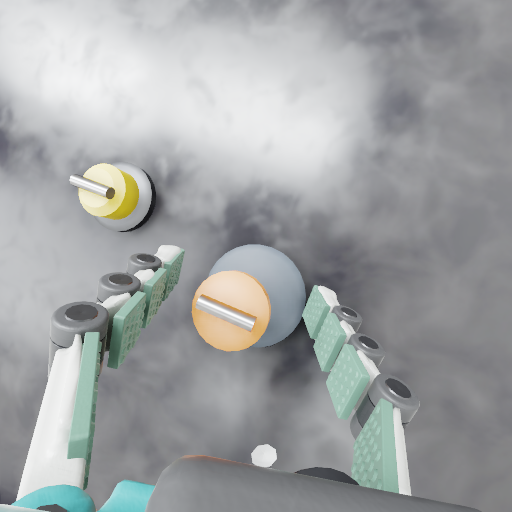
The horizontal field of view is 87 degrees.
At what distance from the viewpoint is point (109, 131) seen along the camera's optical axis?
0.687 ft

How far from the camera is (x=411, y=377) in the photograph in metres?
0.167

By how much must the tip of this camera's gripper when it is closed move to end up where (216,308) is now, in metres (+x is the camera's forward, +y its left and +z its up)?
(-0.035, 0.011, -0.001)

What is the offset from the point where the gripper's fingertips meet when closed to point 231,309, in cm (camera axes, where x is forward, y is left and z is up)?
(-3.4, 0.5, -0.1)

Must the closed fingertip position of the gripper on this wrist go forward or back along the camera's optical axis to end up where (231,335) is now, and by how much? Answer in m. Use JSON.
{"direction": "back", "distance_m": 0.032}

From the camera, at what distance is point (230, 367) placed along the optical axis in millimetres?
187

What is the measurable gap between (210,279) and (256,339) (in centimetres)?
3.3

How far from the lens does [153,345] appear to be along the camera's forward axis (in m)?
0.198

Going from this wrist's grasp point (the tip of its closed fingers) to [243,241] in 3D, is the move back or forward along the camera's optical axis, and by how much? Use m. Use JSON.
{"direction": "forward", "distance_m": 0.040}

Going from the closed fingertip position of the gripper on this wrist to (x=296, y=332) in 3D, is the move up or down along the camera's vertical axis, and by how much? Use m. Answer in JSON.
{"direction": "down", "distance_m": 0.030}

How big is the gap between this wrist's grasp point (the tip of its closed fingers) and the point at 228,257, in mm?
39

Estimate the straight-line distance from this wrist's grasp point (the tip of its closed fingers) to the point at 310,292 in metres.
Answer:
0.052

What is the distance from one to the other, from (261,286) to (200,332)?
0.035 metres

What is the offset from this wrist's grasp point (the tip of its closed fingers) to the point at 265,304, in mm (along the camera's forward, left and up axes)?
(-31, -10, 0)

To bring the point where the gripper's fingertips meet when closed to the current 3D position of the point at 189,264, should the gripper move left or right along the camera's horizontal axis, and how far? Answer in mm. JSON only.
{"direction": "left", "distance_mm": 42}

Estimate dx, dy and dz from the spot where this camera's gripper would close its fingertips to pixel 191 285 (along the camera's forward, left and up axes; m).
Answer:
(0.046, 0.041, 0.000)

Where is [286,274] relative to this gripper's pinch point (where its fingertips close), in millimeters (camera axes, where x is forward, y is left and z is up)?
(23, -25, 10)

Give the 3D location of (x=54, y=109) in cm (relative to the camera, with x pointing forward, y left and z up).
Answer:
(21.9, 16.4, 11.9)

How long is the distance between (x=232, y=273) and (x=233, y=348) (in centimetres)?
3.3

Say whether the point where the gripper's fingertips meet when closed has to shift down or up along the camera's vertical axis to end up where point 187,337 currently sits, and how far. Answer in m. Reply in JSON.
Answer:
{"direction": "down", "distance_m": 0.037}
